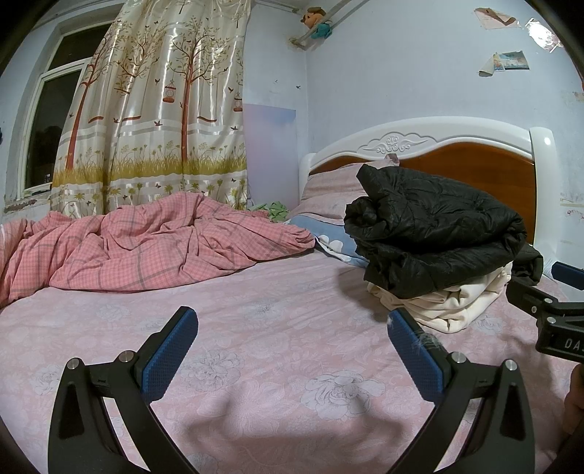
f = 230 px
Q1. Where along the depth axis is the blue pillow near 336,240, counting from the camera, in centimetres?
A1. Approximately 67.6 centimetres.

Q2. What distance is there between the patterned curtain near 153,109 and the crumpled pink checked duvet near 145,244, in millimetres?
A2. Approximately 853 millimetres.

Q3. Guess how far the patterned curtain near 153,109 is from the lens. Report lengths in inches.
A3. Approximately 33.7 inches.

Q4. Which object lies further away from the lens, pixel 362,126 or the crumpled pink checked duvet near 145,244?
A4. Pixel 362,126.

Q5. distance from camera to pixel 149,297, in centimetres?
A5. Approximately 38.8 centimetres.

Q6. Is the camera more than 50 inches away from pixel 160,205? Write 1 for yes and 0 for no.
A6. 0

